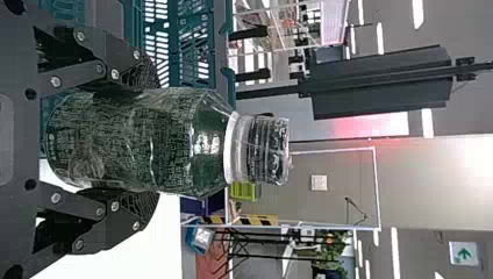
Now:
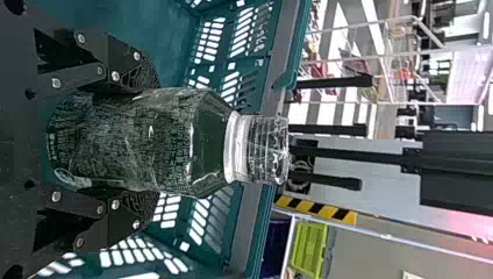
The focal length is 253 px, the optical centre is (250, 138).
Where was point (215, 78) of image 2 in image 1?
[172, 32]
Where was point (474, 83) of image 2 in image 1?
[337, 26]
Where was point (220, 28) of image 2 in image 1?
out of view
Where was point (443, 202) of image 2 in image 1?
[328, 113]
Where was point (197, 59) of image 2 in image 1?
[149, 19]
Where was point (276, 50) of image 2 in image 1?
[217, 7]
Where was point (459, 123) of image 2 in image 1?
[334, 59]
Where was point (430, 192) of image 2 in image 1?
[320, 108]
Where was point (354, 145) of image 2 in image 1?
[261, 90]
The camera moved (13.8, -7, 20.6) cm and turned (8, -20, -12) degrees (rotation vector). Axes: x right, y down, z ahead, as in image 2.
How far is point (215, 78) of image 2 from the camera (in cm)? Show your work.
Match in image 1: (172, 32)
Lens distortion: small
Corrected for the turn = (172, 32) rotated by (-8, 20, 12) degrees = (282, 70)
Shift in x = 282 - 215 = 67 px
Pixels from centre = 282 - 250 = 32 px
Depth = (focal length * move right - pixels from centre * move ahead) / shift = (253 * 13.8 - 32 * 20.6) / 67 = (3491.4 - 659.2) / 67 = 2832.2 / 67 = 42.3 cm
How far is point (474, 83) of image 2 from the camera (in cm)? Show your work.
Match in image 1: (337, 26)
Lens distortion: small
Corrected for the turn = (337, 26) rotated by (-8, 20, 12) degrees = (470, 80)
Shift in x = 470 - 474 = -4 px, too small to triangulate
Depth by eye ≈ 152.1 cm
